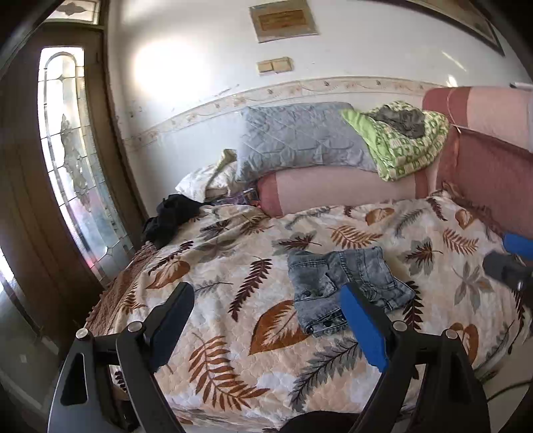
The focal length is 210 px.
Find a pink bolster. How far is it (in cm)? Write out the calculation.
Pixel: (336, 190)
Edges: (335, 166), (340, 205)
Apparent size = √((340 − 335)² + (205 − 166)²) = 39 px
Actual size ≈ 16.2 cm
Depth = focal length × actual size ÷ apparent size = 210 × 16.2 ÷ 39 = 87.2 cm
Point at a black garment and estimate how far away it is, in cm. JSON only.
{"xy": [170, 213], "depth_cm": 85.3}
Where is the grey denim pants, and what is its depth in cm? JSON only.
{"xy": [333, 276], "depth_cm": 40.3}
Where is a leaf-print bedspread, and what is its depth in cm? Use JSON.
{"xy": [233, 333], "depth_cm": 37.4}
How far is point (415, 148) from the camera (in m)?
0.59
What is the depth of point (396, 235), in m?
0.55
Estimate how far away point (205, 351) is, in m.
0.34
